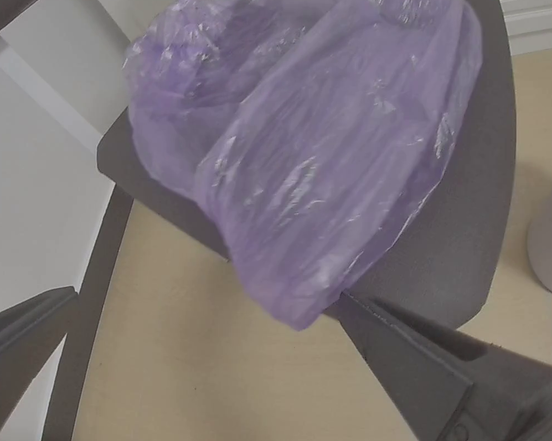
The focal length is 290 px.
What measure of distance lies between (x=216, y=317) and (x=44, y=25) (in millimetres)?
888

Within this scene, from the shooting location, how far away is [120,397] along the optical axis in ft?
1.92

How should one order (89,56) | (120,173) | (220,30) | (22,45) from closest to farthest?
(220,30) < (120,173) < (22,45) < (89,56)

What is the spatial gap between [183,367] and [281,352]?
8.50 inches

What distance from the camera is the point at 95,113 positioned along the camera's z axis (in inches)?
27.65

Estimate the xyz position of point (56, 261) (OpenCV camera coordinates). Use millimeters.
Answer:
(-525, 128, 582)

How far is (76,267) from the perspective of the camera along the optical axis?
0.64 m

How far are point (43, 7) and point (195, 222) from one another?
85.4cm

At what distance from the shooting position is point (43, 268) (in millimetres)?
545

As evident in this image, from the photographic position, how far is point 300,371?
0.53m

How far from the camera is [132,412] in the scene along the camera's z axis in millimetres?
561

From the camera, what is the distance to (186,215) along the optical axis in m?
0.20

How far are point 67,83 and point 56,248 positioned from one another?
46.7cm

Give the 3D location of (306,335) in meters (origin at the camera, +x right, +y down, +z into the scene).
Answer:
(0.062, 0.218, 0.554)

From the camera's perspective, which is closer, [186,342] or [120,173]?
[120,173]

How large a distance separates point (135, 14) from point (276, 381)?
0.85 meters

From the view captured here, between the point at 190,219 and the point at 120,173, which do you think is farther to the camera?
the point at 120,173

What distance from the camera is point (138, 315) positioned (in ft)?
2.20

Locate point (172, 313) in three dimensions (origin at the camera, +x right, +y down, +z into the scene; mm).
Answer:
(-232, 228, 650)

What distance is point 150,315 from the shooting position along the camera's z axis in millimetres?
661

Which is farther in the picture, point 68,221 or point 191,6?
point 68,221

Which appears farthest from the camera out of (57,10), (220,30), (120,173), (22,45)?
(57,10)

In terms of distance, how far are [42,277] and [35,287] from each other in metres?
0.03
